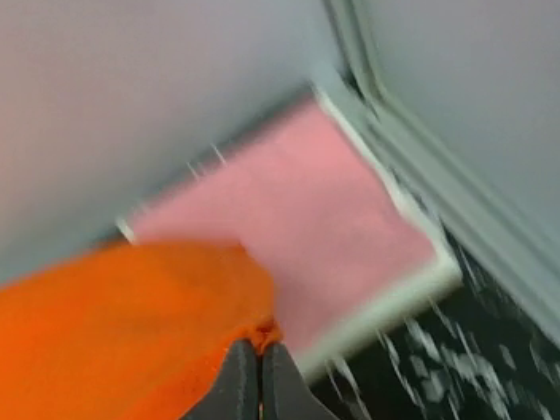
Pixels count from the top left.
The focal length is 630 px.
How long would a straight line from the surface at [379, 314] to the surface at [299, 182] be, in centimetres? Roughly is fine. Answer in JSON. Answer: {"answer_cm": 14}
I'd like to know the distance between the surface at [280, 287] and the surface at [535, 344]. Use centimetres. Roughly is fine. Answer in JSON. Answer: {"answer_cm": 21}
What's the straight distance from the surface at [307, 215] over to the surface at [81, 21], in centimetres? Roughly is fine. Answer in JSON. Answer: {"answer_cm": 24}
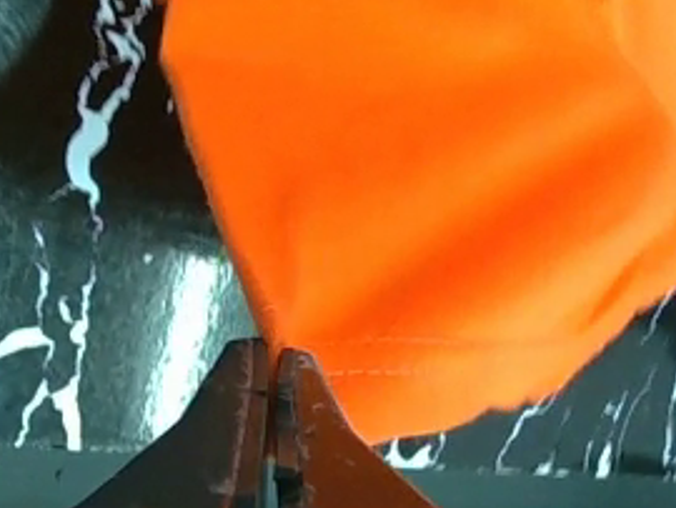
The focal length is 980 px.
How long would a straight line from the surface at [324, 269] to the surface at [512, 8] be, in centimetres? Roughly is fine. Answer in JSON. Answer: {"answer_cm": 10}
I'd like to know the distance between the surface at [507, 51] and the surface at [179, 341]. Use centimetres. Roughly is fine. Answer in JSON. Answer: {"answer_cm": 12}
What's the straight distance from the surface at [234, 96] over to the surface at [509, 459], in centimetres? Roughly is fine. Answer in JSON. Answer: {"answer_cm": 19}
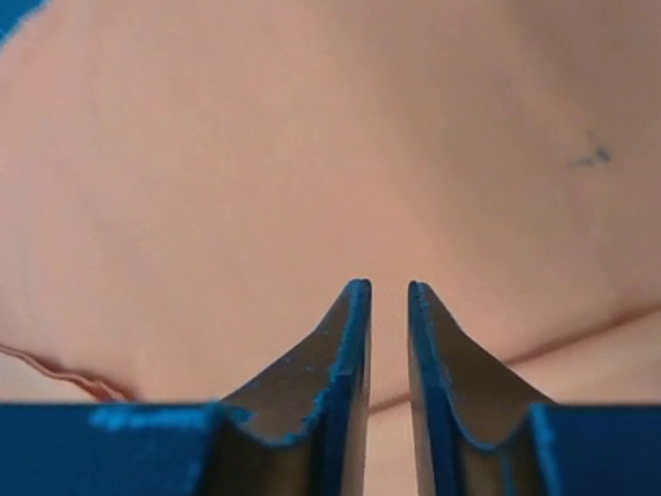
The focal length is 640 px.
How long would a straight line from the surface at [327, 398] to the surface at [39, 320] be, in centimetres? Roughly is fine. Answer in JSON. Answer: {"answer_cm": 33}
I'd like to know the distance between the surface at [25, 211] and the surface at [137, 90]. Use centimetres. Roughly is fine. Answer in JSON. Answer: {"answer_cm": 11}
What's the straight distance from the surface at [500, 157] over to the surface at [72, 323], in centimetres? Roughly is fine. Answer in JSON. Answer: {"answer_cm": 25}
